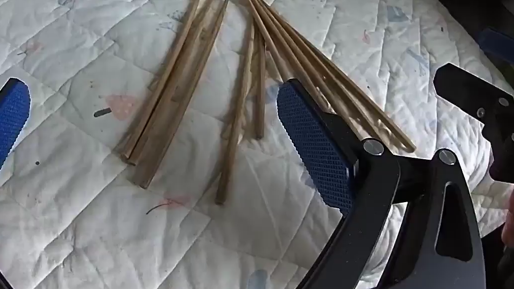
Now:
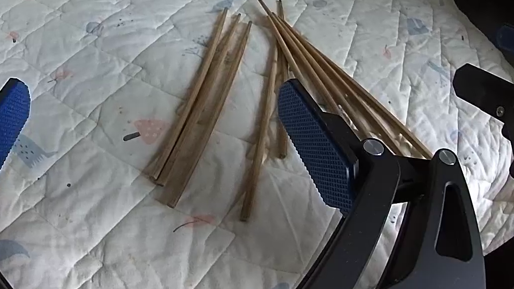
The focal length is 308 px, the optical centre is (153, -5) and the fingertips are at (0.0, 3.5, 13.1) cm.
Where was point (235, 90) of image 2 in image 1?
[210, 67]
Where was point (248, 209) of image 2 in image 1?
[224, 192]
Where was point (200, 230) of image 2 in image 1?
[174, 212]
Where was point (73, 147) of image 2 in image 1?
[42, 123]
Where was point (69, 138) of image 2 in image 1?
[38, 113]
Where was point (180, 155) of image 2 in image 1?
[153, 133]
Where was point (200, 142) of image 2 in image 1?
[174, 119]
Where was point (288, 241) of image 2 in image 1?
[266, 227]
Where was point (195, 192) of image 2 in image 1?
[169, 173]
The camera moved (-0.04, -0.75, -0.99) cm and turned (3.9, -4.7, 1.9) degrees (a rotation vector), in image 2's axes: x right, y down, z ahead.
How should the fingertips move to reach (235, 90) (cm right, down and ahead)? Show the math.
Match in image 1: (210, 67)
Lens distortion: small
Without the rotation = (210, 67) rotated by (-3.9, 4.7, -1.9) degrees = (241, 89)
Disparity in x = 241 − 235 = 6 px, too small to triangulate
Depth by eye ≈ 27.7 cm
Right of the camera ≈ 7.8 cm
Down from the camera ≈ 9.1 cm
From the fingertips = (right, down, depth) − fingertips = (7.8, 9.1, 27.7) − (0.0, 3.5, 13.1) = (7.8, 5.6, 14.6) cm
Between the fingers? no
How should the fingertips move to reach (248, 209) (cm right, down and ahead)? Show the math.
Match in image 1: (224, 192)
Lens distortion: too large to triangulate
Depth by eye ≈ 17.4 cm
Right of the camera ≈ 6.8 cm
Down from the camera ≈ 15.4 cm
From the fingertips = (right, down, depth) − fingertips = (6.8, 15.4, 17.4) − (0.0, 3.5, 13.1) = (6.8, 11.9, 4.3) cm
Between the fingers? no
